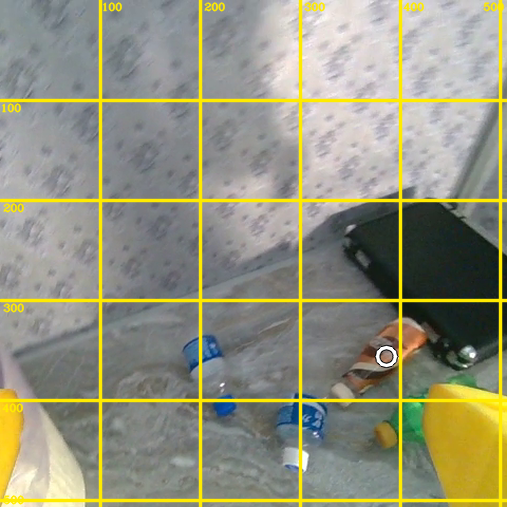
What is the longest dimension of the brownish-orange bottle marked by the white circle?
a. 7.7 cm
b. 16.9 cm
b. 16.9 cm
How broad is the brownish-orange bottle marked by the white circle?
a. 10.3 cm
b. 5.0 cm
b. 5.0 cm
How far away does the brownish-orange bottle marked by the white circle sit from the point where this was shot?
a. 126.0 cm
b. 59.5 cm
b. 59.5 cm
